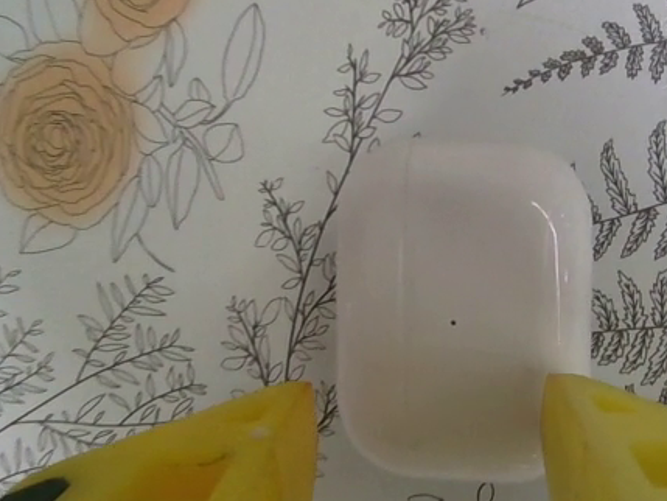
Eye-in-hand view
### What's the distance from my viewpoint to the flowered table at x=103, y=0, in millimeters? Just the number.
134

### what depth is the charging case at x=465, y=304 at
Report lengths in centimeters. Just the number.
10.7

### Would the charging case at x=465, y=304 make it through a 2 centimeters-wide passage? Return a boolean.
false

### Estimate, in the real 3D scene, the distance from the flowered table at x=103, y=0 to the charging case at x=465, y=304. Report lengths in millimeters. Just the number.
104

